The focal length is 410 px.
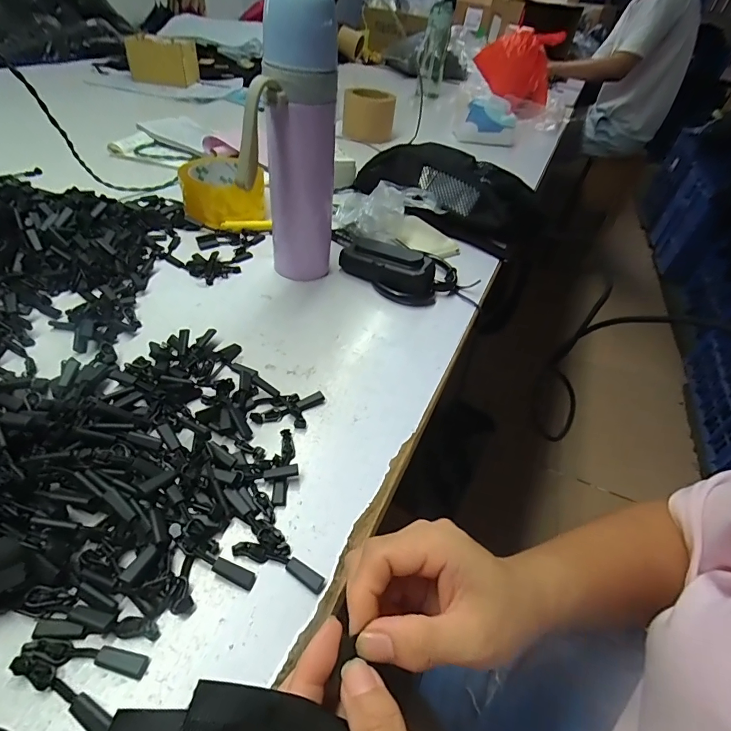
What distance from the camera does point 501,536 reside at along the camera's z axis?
74.6 cm

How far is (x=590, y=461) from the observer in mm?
1558

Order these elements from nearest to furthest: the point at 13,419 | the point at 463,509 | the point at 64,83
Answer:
the point at 13,419, the point at 463,509, the point at 64,83

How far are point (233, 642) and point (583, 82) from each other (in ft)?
6.725

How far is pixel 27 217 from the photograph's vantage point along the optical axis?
0.409m

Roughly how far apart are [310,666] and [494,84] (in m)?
1.390

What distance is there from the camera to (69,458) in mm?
257

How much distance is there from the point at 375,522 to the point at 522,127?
1127 millimetres

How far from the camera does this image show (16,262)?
39.8cm

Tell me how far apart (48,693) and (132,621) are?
0.041 meters

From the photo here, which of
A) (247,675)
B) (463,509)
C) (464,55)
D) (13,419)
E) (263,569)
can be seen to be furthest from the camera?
(464,55)

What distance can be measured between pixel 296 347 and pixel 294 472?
0.137 m

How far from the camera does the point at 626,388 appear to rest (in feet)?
5.351

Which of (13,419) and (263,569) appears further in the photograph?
(13,419)

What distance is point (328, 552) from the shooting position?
0.253m

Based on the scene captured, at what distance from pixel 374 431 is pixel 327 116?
0.275m

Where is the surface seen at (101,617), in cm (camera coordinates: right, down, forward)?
(-13.6, 12.9, 20.9)

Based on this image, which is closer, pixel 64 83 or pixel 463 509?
pixel 463 509

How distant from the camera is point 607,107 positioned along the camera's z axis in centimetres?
171.2

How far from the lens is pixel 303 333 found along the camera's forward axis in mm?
400

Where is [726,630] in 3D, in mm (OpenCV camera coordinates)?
(174, 128, 197)

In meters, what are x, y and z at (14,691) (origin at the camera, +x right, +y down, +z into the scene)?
(-0.165, 0.153, 0.192)

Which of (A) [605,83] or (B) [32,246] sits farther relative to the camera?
(A) [605,83]
